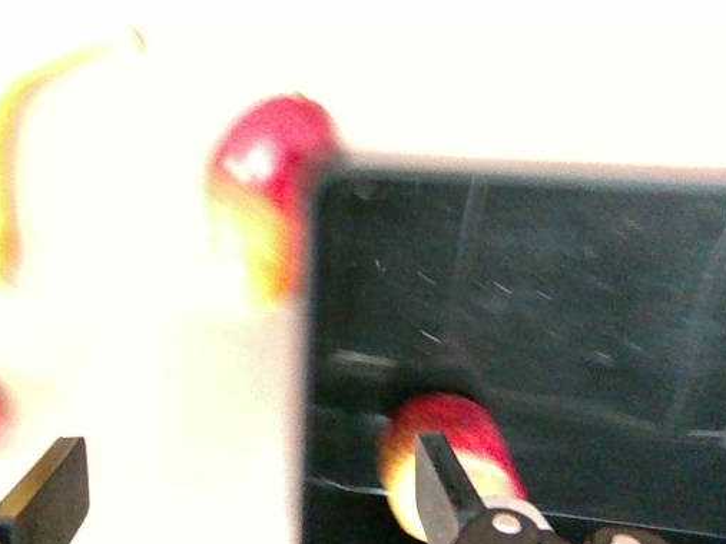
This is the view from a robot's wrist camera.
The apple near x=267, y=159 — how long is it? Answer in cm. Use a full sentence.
Along its longest axis, the apple near x=267, y=159 measures 9.1 cm.

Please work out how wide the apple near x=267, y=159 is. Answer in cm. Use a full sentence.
The true width of the apple near x=267, y=159 is 5.0 cm.

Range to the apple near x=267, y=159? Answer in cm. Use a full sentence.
The distance between the lens and the apple near x=267, y=159 is 25.1 cm.

